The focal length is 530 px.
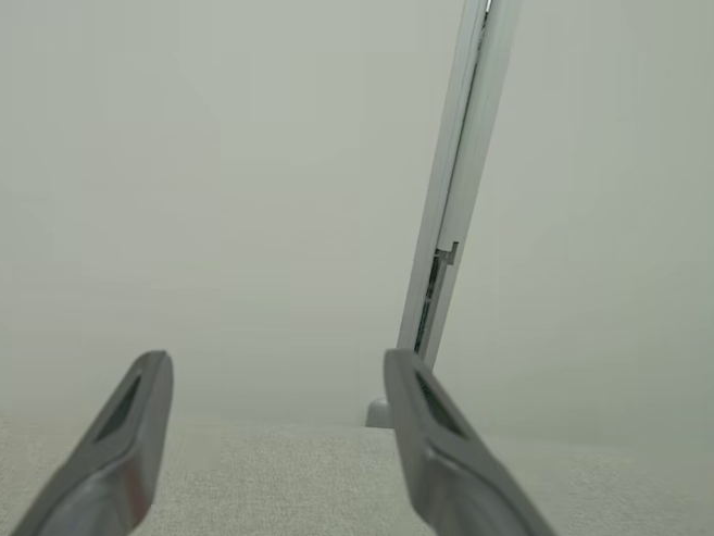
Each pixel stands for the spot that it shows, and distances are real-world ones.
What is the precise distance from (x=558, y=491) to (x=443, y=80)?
1.696 feet

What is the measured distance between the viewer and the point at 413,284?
2.658 ft

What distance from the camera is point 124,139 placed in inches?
26.36

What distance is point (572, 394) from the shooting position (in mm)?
911

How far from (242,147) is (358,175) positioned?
0.530 feet

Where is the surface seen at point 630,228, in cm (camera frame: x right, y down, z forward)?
(39.7, -5.5, 83.8)

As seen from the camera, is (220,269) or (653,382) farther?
(653,382)

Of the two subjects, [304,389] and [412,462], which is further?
[304,389]

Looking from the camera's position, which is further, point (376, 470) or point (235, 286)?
point (235, 286)

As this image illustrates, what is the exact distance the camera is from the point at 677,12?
746 mm

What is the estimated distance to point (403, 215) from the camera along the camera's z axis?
0.781 metres

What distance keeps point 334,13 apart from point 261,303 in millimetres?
397

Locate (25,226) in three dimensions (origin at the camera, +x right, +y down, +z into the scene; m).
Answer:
(-0.447, -0.056, 0.674)

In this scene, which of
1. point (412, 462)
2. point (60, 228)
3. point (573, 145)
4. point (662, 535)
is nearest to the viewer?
point (412, 462)

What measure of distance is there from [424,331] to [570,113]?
0.364 metres

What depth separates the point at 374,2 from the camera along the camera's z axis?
68.1 centimetres

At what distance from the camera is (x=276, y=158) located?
0.718m

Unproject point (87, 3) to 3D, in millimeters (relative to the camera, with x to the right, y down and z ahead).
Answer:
(-320, -316, 610)

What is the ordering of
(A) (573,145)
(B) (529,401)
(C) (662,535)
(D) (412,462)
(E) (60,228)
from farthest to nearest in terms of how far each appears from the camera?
(B) (529,401), (A) (573,145), (E) (60,228), (C) (662,535), (D) (412,462)

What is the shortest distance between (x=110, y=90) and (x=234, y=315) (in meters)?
0.344

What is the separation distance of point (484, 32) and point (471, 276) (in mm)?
333

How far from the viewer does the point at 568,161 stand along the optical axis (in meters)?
0.796

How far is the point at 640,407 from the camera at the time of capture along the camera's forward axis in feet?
3.064
